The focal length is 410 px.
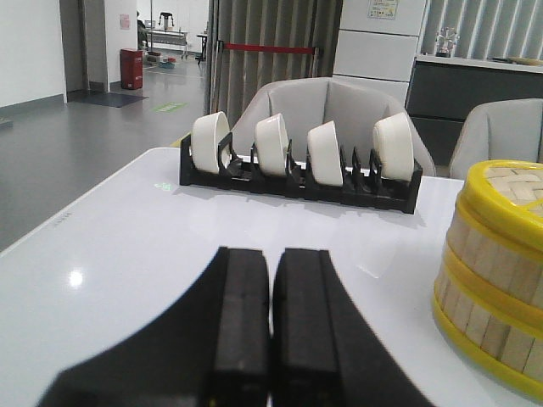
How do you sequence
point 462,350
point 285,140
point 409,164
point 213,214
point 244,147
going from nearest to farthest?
point 462,350, point 213,214, point 409,164, point 285,140, point 244,147

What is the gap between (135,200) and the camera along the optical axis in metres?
0.65

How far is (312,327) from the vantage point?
82 mm

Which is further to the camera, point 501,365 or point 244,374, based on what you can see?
point 501,365

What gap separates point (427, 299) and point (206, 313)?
0.44m

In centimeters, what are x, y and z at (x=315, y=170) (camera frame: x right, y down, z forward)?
(7.2, -2.5, 69.6)

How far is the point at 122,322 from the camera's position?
1.275ft

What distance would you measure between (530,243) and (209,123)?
0.52m

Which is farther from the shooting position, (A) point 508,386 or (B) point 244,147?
(B) point 244,147

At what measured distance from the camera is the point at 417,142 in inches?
37.75

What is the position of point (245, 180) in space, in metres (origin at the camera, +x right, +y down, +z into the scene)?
(-0.046, -0.008, 0.717)

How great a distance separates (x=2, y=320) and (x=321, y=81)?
0.88 metres

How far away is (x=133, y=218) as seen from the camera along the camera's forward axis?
1.942 ft

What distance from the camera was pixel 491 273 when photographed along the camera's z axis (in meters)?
0.36

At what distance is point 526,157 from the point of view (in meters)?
1.04

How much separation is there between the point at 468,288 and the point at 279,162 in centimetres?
39.1

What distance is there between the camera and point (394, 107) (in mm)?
1017

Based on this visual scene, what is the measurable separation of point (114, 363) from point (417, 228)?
63.3cm

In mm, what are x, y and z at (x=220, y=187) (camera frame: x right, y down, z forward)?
(-91, 6, 722)

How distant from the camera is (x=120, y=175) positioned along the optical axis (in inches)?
29.01

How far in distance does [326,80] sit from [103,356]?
1069mm

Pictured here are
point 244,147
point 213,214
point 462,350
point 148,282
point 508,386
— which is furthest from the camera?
point 244,147
